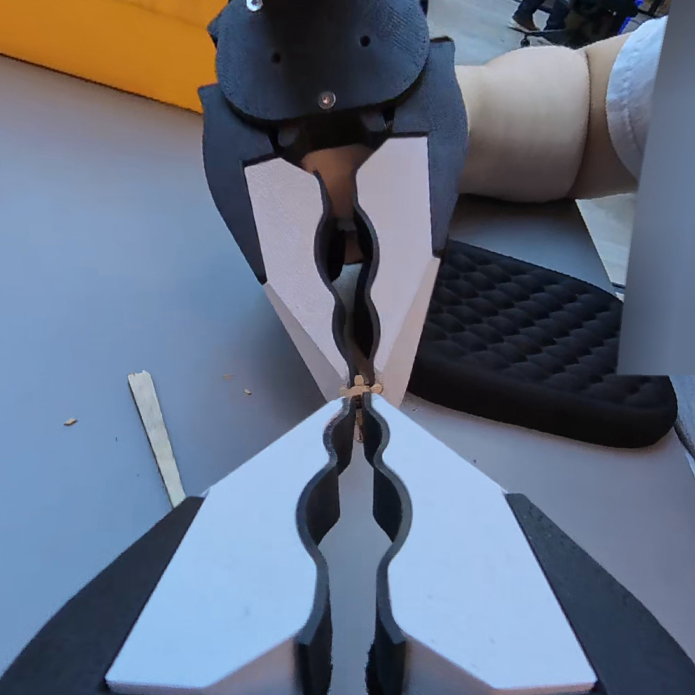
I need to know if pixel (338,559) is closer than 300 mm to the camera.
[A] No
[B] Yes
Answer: [B] Yes
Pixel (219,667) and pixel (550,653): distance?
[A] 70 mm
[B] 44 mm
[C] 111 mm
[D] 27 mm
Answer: [B] 44 mm
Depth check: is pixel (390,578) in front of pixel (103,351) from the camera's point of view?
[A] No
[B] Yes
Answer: [B] Yes
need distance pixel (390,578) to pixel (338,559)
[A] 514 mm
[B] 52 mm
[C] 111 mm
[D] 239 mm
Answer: [C] 111 mm
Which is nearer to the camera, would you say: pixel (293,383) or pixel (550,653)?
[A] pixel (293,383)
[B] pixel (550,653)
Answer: [B] pixel (550,653)
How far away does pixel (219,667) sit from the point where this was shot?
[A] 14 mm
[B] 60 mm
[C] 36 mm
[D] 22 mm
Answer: [B] 60 mm
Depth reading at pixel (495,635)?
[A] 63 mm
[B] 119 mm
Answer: [A] 63 mm
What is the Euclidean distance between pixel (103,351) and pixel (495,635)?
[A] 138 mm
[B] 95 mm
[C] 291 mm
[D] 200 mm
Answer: [D] 200 mm
